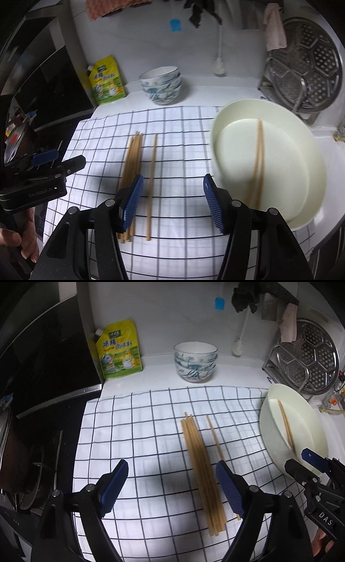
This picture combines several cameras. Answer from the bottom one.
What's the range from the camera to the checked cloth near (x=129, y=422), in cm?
27.7 centimeters
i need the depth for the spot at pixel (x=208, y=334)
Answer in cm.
34.3 centimeters
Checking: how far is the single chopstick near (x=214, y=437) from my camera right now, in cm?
26.7 centimeters
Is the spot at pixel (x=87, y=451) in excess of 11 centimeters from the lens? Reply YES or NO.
YES
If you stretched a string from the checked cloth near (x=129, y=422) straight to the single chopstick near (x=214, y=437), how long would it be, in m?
0.185 meters
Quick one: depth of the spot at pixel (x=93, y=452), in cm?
23.1 centimeters
